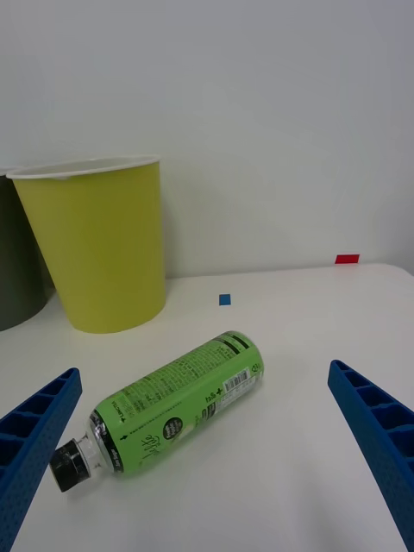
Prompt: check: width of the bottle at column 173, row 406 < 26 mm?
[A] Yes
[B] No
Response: B

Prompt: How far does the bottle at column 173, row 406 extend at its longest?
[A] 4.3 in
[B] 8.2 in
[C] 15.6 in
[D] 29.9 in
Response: B

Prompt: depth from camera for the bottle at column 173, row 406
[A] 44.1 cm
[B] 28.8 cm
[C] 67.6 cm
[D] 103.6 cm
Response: B

